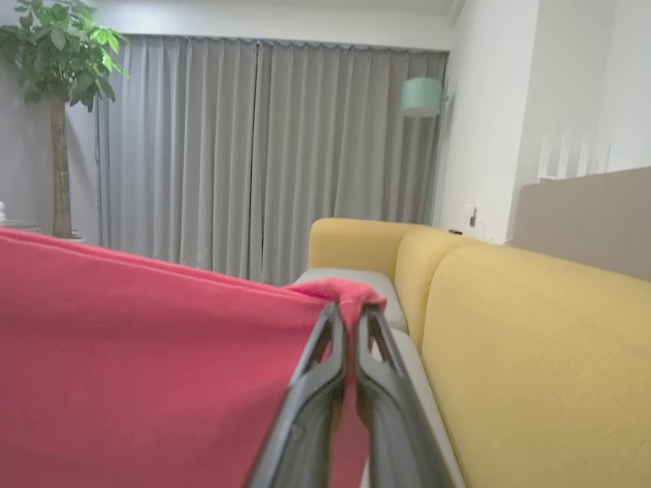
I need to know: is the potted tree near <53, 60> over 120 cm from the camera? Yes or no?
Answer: Yes.
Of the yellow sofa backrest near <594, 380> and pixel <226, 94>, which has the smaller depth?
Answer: The yellow sofa backrest near <594, 380>.
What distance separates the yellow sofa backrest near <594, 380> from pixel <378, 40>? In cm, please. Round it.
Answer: 338 cm.
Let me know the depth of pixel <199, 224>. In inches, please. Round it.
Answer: 141 in.
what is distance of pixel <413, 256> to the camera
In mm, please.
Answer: 1745 mm.
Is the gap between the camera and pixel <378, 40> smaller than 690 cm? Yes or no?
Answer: Yes.
